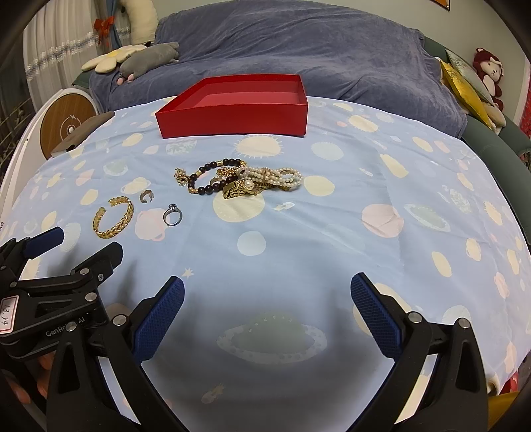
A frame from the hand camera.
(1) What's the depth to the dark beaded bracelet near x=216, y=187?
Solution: Roughly 20.9 cm from the viewpoint.
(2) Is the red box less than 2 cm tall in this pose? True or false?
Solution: false
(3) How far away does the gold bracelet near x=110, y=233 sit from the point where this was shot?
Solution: The camera is 17.7 cm from the gold bracelet near x=110, y=233.
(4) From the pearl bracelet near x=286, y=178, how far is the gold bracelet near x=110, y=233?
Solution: Close to 20.3 cm.
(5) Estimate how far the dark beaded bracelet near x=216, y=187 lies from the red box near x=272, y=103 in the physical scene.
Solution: Approximately 14.3 cm.
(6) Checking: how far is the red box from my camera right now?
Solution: It's about 25.0 cm away.
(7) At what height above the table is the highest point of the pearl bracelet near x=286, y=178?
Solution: Its top is 2.0 cm up.
